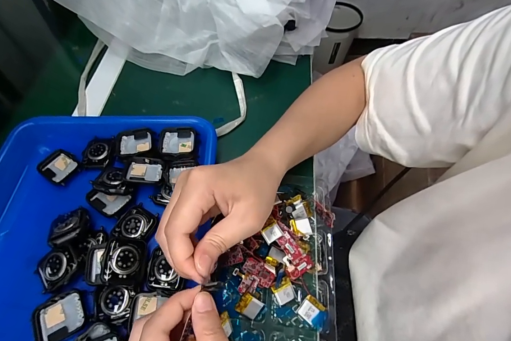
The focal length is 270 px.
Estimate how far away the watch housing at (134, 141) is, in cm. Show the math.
Edge pixels: (117, 142), (152, 143)
Physical size: about 4.1 cm
Size in the image = sqrt((152 - 117)^2 + (143 - 142)^2) = 35 px
Depth = focal length * physical size / size in the image = 270 * 4.1 / 35 = 31.6 cm
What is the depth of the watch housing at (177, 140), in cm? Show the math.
Edge pixels: (159, 142), (195, 142)
Physical size: about 4.1 cm
Size in the image = 195 - 159 = 36 px
Depth = focal length * physical size / size in the image = 270 * 4.1 / 36 = 30.8 cm
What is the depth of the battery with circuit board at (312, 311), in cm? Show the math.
Edge pixels: (299, 305), (323, 324)
Physical size: about 2.8 cm
Size in the image = sqrt((323 - 299)^2 + (324 - 305)^2) = 31 px
Depth = focal length * physical size / size in the image = 270 * 2.8 / 31 = 24.4 cm
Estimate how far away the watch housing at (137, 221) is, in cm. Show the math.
Edge pixels: (140, 205), (119, 237)
Physical size: about 3.8 cm
Size in the image = sqrt((140 - 119)^2 + (237 - 205)^2) = 38 px
Depth = focal length * physical size / size in the image = 270 * 3.8 / 38 = 27.0 cm
